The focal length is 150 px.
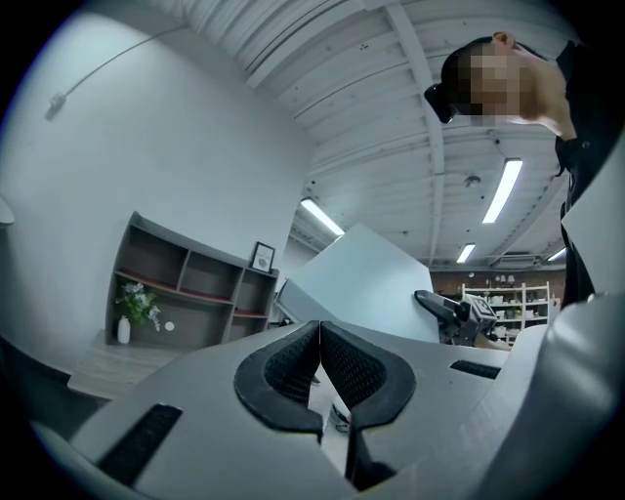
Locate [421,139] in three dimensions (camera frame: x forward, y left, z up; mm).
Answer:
(1205, -1189, 1239)

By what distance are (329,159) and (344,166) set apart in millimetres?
229

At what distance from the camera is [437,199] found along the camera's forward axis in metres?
1.695

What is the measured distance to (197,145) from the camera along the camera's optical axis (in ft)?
2.143

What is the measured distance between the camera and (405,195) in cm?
211.6

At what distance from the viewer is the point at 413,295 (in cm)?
24.9

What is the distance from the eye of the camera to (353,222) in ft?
10.608

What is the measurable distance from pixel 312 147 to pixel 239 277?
1.609 meters

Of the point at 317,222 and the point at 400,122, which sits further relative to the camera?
the point at 317,222

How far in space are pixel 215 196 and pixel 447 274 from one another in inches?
236.40

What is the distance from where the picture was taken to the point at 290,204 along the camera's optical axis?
127.9cm

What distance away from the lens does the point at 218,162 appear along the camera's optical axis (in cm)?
77.3

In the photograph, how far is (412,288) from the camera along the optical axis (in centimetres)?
26.2

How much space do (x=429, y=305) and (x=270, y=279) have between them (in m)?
0.976

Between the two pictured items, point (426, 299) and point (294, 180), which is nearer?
point (426, 299)

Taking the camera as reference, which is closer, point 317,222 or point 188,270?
point 188,270

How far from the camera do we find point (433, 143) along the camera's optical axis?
1.066 metres

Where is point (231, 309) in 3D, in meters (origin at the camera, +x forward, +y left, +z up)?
(0.740, 0.471, -0.338)

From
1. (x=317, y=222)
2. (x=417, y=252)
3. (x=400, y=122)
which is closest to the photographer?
(x=400, y=122)

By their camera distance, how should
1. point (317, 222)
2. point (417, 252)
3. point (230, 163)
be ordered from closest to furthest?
point (230, 163), point (317, 222), point (417, 252)

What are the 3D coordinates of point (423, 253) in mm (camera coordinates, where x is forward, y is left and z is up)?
(4024, -3392, -119)

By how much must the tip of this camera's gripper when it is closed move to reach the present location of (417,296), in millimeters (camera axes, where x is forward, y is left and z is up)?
(131, -187, -36)

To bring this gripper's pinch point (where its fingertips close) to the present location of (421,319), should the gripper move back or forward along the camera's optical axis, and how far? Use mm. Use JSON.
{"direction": "forward", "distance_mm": 101}

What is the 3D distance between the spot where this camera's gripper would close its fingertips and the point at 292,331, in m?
0.029

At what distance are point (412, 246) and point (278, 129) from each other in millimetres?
4213

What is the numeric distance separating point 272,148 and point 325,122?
73.5cm

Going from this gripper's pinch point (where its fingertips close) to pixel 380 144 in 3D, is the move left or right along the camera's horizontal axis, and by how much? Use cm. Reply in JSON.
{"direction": "right", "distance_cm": 75.5}
